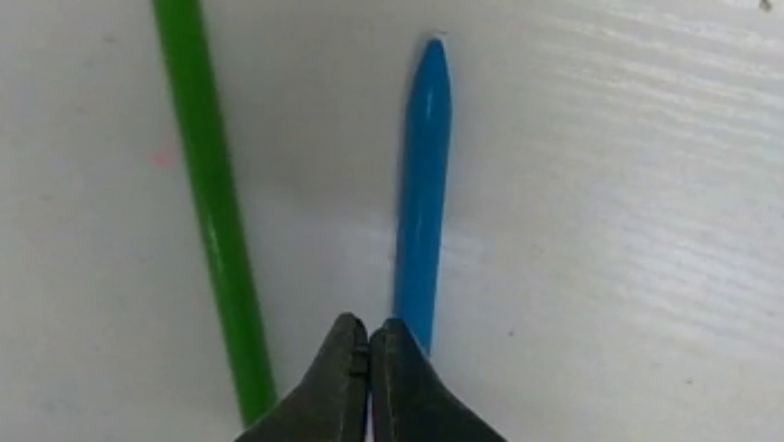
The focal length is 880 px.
The green pen at pixel (x=173, y=1) doesn't move. Which way, right or left, does the dark blue pen at pixel (x=431, y=108) need to travel in the image to reach it? Answer: Left
Tell me if the green pen at pixel (x=173, y=1) is up or down from the dark blue pen at pixel (x=431, y=108) in this photo. Answer: Up
Is 2 cm forward too far, in the sense that the gripper's fingertips would go past the dark blue pen at pixel (x=431, y=108)? Answer: No
